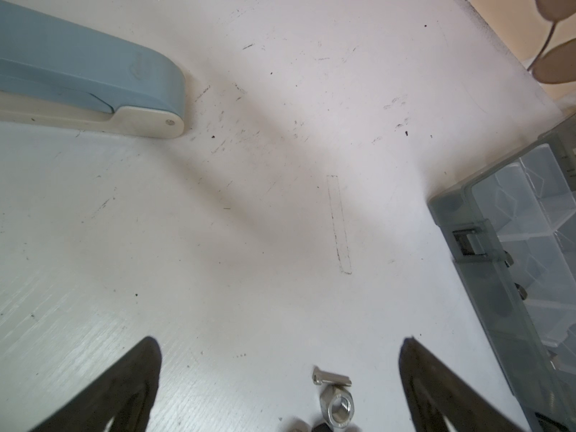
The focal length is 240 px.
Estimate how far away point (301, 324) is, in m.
0.202
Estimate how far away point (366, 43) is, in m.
0.285
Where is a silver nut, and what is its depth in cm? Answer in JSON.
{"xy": [335, 398], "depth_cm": 18.8}
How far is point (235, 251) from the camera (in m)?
0.196
